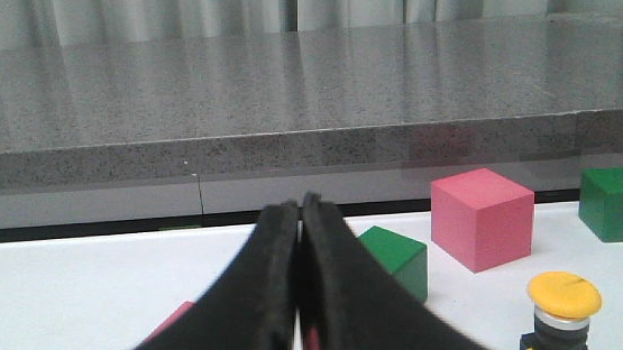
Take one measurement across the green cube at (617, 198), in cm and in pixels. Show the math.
Actual span: about 6.8 cm
Edge pixels: (617, 167), (617, 240)
Span in the image = 240 - 167 = 73 px
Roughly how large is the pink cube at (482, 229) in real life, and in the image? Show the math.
Actual span: about 9.3 cm
Edge pixels: (482, 168), (482, 269)
Span in the image = 269 - 168 = 101 px
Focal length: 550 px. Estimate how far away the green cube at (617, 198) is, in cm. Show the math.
Depth = focal length * actual span / span in the image = 550 * 6.8 / 73 = 51.2 cm
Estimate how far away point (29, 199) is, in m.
0.566
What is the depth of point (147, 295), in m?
0.472
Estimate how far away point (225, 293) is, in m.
0.081
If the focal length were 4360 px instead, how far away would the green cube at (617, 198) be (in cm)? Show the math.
Depth = focal length * actual span / span in the image = 4360 * 6.8 / 73 = 406.1 cm
